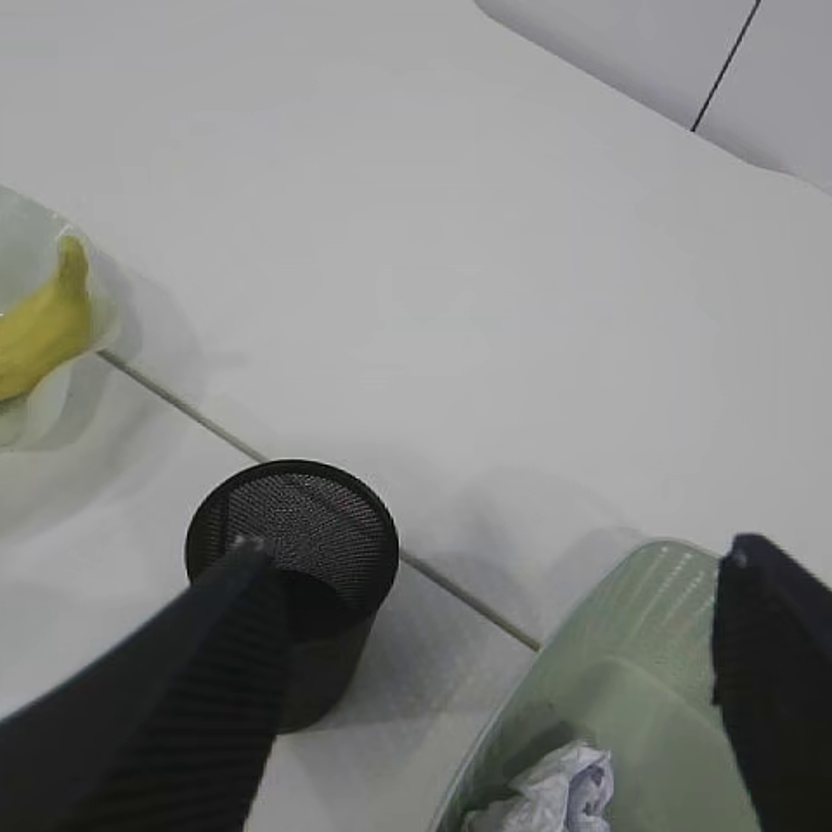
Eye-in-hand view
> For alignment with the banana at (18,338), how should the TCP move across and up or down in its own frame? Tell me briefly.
Shift 23.9 centimetres left and 8.7 centimetres down.
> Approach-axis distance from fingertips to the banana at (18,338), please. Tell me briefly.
The banana at (18,338) is 31.5 centimetres ahead.
